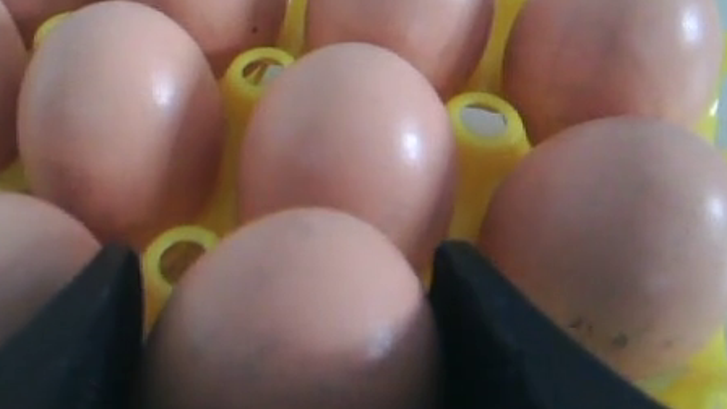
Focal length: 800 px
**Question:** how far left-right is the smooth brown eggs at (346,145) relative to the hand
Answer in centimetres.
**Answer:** 1.0 right

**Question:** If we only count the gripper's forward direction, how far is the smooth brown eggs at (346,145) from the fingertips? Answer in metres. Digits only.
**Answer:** 0.021

